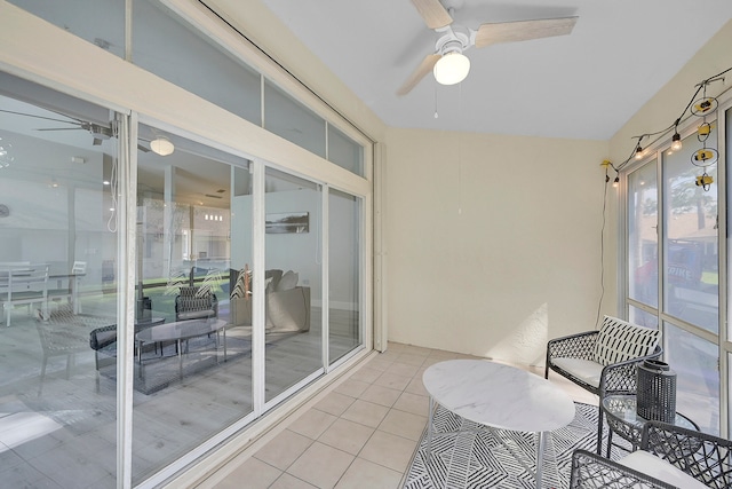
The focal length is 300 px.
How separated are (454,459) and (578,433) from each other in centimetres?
114

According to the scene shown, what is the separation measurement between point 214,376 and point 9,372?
1197 mm

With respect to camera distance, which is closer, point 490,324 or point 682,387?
point 682,387

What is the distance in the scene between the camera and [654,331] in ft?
7.60

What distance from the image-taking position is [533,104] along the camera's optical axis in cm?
301

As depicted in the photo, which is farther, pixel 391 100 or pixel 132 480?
pixel 391 100

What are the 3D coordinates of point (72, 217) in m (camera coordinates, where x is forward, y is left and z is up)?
(1.45, 1.44, 0.13)

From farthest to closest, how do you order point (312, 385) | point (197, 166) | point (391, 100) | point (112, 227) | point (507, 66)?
point (391, 100) → point (312, 385) → point (507, 66) → point (197, 166) → point (112, 227)

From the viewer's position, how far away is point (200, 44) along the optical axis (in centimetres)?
194

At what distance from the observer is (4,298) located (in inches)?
48.8

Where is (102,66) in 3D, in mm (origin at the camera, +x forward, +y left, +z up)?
(1400, 1246, 838)

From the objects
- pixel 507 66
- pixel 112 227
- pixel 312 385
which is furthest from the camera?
pixel 312 385

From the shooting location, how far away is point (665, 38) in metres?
1.94

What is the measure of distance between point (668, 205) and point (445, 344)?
9.26ft

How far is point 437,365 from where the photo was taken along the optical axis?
248 cm

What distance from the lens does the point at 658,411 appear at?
5.55ft

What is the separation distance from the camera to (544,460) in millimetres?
2072

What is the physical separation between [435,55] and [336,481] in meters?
2.84

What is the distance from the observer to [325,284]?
129 inches

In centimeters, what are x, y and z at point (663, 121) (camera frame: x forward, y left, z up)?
(246, -247, 102)

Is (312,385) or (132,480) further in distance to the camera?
(312,385)

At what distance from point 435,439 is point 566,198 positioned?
3.10 m

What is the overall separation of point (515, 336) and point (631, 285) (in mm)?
1351
